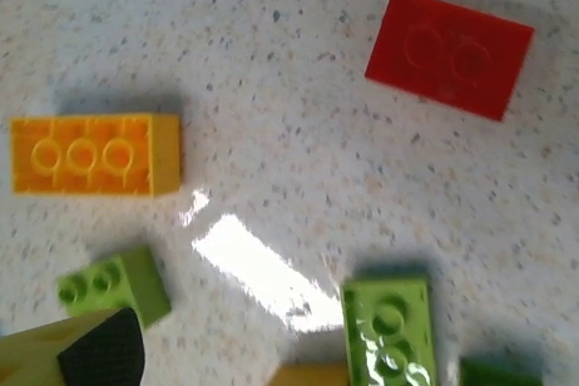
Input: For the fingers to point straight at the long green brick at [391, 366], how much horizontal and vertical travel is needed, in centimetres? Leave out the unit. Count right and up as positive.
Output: (+1.2, -7.9)
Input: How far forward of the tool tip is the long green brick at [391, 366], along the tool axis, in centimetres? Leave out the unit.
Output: 5.9
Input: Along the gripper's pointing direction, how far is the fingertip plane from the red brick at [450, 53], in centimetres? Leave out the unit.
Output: 9.0
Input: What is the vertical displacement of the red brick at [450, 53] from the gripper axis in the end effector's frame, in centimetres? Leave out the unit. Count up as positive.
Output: +3.0
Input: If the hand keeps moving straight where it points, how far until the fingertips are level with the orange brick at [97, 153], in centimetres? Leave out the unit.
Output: 9.9
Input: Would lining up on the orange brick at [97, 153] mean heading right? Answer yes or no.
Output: No.
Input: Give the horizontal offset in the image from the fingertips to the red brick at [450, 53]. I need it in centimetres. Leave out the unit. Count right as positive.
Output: +2.9
